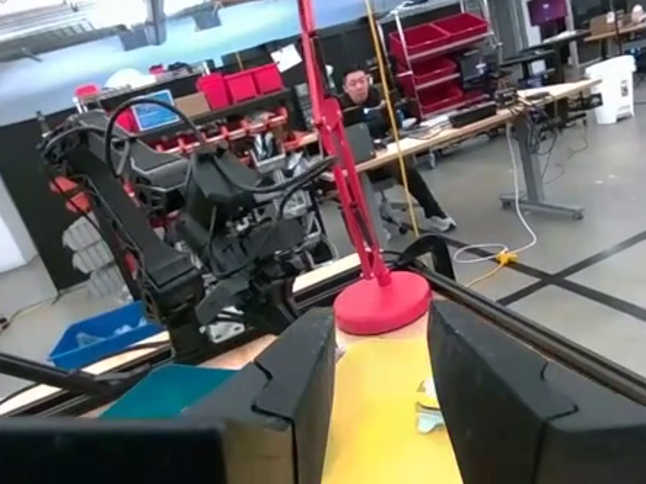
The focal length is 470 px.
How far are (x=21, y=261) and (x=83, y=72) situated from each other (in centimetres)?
207.1

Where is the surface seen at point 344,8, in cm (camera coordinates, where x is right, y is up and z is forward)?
(22.7, 239.7, 477.5)

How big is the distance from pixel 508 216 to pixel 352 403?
3.02 metres

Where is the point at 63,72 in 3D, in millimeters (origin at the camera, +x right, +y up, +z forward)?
(-2649, 1736, 4822)

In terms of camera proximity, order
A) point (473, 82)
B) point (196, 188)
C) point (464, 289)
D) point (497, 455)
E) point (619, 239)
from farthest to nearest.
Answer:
point (473, 82)
point (619, 239)
point (464, 289)
point (196, 188)
point (497, 455)

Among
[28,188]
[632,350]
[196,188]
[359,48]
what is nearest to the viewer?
[196,188]

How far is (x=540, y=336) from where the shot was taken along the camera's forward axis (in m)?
0.50

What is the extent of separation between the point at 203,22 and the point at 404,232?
10.633 ft

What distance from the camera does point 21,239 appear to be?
4868mm

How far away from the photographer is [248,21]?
497.4 cm

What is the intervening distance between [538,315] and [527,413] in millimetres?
2186

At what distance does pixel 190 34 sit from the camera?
4.93m

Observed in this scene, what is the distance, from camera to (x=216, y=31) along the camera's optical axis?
4952 millimetres

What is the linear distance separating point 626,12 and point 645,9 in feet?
0.69

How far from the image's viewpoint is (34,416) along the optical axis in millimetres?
681

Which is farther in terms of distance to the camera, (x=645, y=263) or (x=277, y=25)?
(x=277, y=25)

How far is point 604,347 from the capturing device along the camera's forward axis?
170.7 cm

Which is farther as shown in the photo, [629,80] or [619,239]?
[629,80]

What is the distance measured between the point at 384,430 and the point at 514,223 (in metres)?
2.86

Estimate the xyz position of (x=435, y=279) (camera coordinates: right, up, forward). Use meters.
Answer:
(0.168, -0.055, 0.699)

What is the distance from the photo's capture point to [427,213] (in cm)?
344.3

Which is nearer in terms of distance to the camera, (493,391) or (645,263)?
(493,391)

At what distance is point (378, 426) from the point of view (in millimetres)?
476
